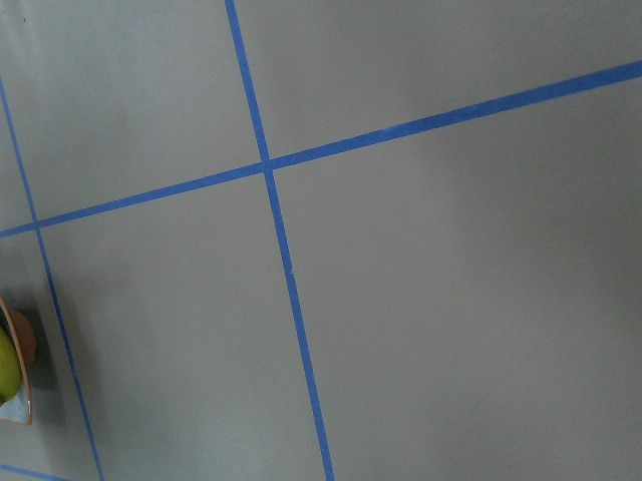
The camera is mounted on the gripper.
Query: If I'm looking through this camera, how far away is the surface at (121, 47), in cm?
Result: 49.8cm from the camera.
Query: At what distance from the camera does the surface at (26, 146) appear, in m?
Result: Depth: 0.614m.
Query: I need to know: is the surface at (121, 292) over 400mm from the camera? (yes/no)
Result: yes
